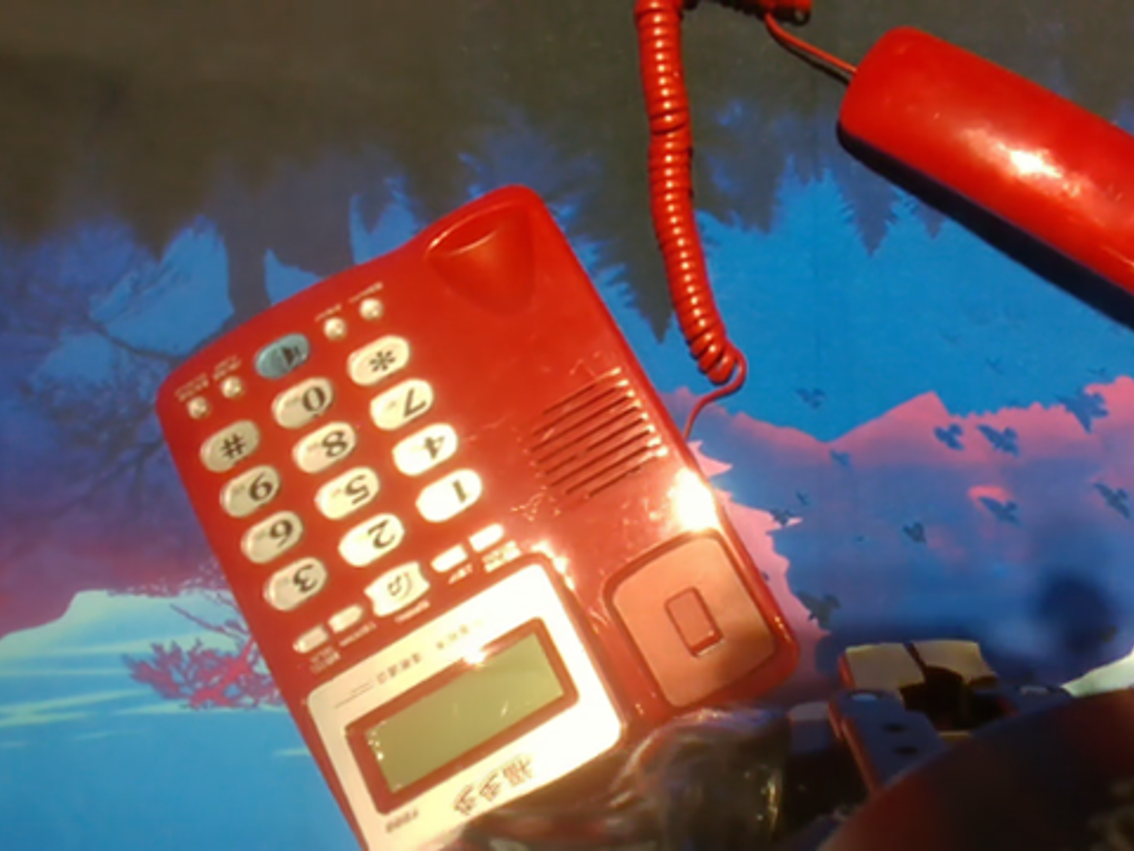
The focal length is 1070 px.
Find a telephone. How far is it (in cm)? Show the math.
Pixel: (504, 594)
Edges: (333, 278), (587, 761)
Span in pixels = √((587 − 333)² + (761 − 278)²) = 546 px
Physical span ≈ 19.5 cm
Distance from the camera = focal length × physical span ÷ span in pixels = 1070 × 19.5 ÷ 546 = 38.2 cm
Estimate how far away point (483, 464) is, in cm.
37.3
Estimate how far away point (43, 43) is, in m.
0.413
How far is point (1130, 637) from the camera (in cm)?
41.7
